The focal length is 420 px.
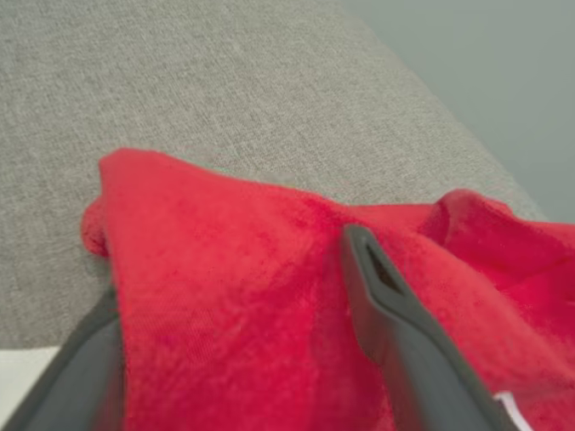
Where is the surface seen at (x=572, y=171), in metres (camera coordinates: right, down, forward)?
(0.309, -0.048, 0.485)

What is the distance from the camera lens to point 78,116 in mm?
149

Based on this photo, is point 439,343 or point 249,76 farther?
point 249,76

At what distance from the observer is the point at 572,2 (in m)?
0.434

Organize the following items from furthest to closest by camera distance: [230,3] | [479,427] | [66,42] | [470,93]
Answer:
[470,93], [230,3], [66,42], [479,427]

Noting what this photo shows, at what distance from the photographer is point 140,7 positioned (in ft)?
0.653

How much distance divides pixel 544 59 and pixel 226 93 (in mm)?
428

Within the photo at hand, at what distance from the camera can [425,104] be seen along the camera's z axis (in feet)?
0.859

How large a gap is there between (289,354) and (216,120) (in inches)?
4.32

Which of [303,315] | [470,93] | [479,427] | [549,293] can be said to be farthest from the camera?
[470,93]

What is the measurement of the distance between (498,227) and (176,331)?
0.101m

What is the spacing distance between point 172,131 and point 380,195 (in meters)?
0.093

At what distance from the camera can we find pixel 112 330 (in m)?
0.072

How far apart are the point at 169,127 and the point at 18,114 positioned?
0.181ft

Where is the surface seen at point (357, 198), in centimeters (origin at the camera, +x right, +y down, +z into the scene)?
(2.9, -0.7, 18.2)

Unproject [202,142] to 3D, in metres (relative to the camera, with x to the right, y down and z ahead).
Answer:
(-0.034, -0.029, 0.165)

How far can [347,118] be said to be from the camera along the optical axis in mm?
212

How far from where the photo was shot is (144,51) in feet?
0.598

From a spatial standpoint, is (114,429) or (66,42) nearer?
(114,429)

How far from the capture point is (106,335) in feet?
0.232

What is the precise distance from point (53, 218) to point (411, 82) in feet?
0.752

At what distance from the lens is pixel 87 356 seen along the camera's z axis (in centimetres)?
6.6

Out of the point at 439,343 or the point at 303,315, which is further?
the point at 303,315
